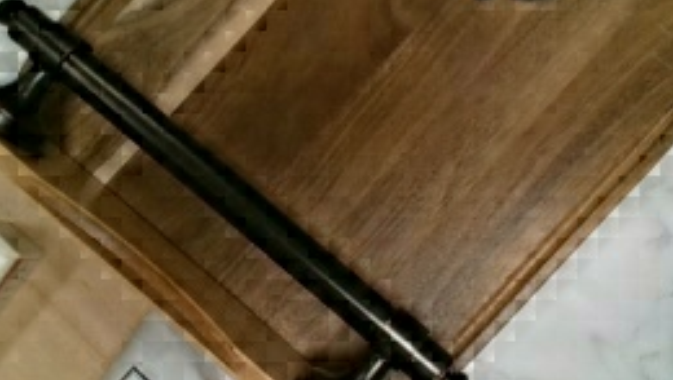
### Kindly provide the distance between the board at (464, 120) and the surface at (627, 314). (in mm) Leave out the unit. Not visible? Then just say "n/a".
144

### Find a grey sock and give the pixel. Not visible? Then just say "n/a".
n/a

